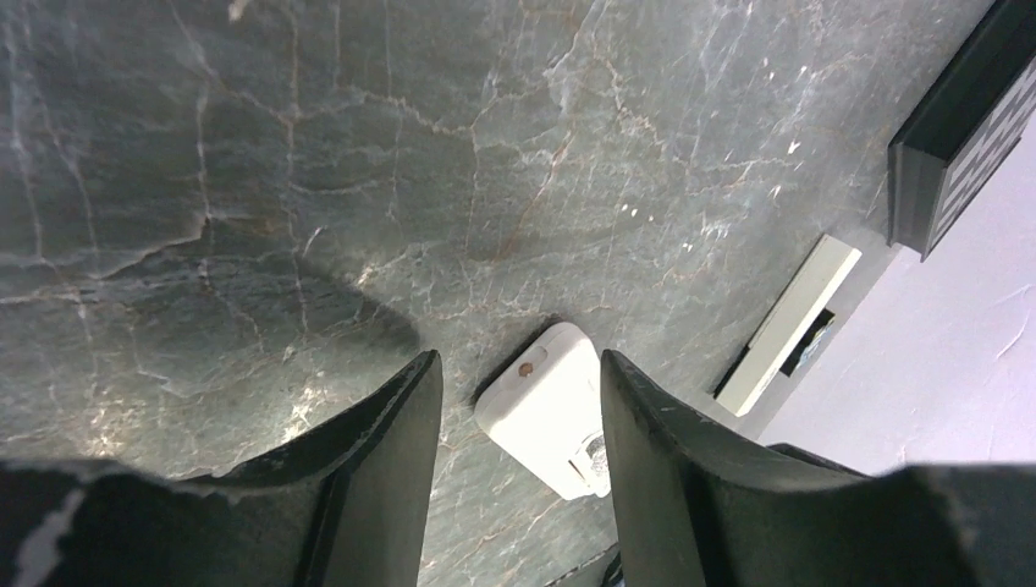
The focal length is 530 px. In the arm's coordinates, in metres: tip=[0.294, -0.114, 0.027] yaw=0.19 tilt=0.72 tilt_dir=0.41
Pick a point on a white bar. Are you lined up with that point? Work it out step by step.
White bar: pixel (828, 263)
Going straight down, the gripper lands at: (475, 321)
Gap right in the image ~ 0.293 m
Gap up in the image ~ -0.124 m (measured parallel to the ground, though from here the point appears above the landing spot)
Image right, in the arm's axes = (cos(yaw), sin(yaw)) = (cos(0.19), sin(0.19)) = (0.982, 0.189)
Image up, in the arm's axes = (-sin(yaw), cos(yaw)) = (-0.189, 0.982)
Move = gap right * image right + gap up * image up = 0.293 * (0.982, 0.189) + (-0.124) * (-0.189, 0.982) = (0.311, -0.066) m
Target = tip + move = (0.294, -0.114) + (0.311, -0.066) = (0.605, -0.180) m
Distance to move = sqrt(0.311**2 + (-0.066)**2) = 0.318 m
Lined up (within 0.02 m)? 0.318 >= 0.02, so no
